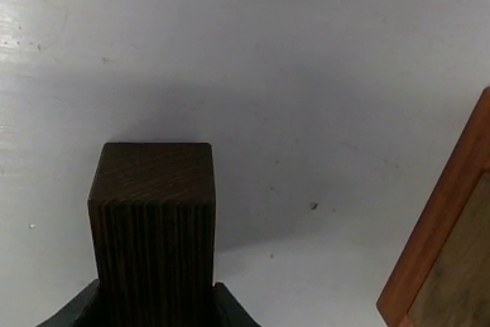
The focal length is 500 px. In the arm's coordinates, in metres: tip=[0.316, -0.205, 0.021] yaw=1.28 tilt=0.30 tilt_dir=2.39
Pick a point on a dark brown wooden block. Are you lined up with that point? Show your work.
Dark brown wooden block: pixel (150, 226)
Where the gripper would land: (157, 287)
Offset right in the picture ≈ -0.002 m
Offset up in the picture ≈ 0.033 m
Picture right, in the arm's axes = (cos(yaw), sin(yaw)) = (cos(1.28), sin(1.28)) = (0.287, 0.958)
Picture up, in the arm's axes = (-sin(yaw), cos(yaw)) = (-0.958, 0.287)
Move = offset right × picture right + offset up × picture up = -0.002 × (0.287, 0.958) + 0.033 × (-0.958, 0.287) = (-0.032, 0.008) m
Goal = tip + move = (0.316, -0.205) + (-0.032, 0.008) = (0.284, -0.197) m
Distance to move = √((-0.032)² + 0.008²) = 0.033 m
Lined up (within 0.02 m)? 0.033 ≥ 0.02, so no
